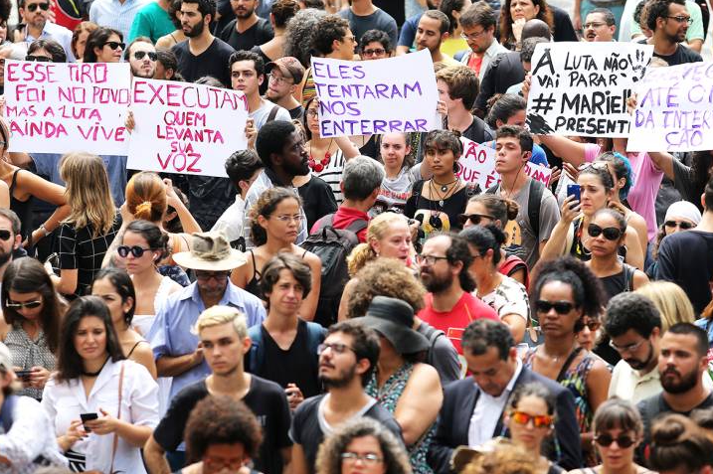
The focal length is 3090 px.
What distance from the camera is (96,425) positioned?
1310 centimetres

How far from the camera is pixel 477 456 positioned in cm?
1122

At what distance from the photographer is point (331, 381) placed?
1235cm

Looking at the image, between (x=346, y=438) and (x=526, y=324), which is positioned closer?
(x=346, y=438)

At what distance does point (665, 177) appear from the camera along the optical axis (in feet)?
68.4

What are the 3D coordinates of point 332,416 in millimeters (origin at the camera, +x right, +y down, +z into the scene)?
(-96, 724, 12435)

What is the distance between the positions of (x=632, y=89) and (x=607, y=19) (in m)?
3.62

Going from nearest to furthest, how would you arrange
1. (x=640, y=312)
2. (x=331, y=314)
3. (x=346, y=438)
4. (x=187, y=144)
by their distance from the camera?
(x=346, y=438)
(x=640, y=312)
(x=331, y=314)
(x=187, y=144)

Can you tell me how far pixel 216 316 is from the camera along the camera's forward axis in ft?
42.7

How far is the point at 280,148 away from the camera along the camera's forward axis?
59.2 ft

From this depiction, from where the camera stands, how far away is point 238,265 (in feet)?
49.8

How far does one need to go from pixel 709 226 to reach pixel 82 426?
5.15 m

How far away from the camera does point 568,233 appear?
17.7 metres

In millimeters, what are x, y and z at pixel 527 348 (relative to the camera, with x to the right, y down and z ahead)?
(832, 542, 15033)

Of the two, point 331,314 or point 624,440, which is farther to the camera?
point 331,314

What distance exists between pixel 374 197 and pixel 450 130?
2651mm

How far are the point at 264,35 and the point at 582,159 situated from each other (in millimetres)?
5499

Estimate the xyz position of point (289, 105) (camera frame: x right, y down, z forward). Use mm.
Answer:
(-476, -938, 22074)

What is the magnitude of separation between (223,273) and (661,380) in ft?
9.15

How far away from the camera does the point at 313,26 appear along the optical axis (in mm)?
23113

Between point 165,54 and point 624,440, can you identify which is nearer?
point 624,440

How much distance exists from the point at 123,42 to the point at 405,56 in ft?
19.4

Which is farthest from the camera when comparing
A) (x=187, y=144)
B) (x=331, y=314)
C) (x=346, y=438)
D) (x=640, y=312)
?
(x=187, y=144)
